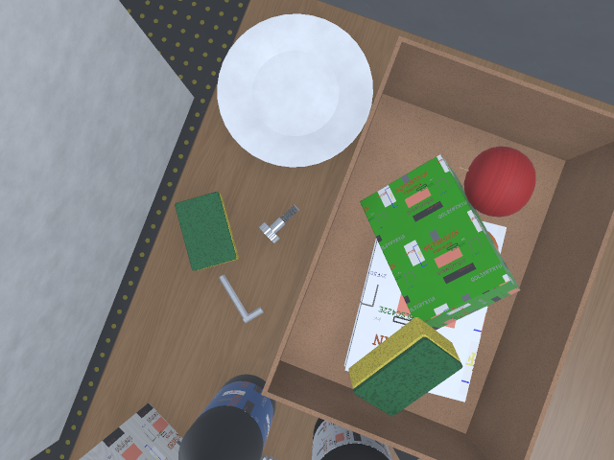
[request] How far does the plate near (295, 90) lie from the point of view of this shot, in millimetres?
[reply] about 707 mm
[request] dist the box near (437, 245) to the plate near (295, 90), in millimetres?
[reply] about 298 mm
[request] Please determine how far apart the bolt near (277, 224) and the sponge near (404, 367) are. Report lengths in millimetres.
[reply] about 252 mm
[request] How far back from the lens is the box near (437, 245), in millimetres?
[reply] about 542 mm
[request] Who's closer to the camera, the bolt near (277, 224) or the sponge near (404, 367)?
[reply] the sponge
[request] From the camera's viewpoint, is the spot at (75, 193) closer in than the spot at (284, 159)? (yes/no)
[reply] no
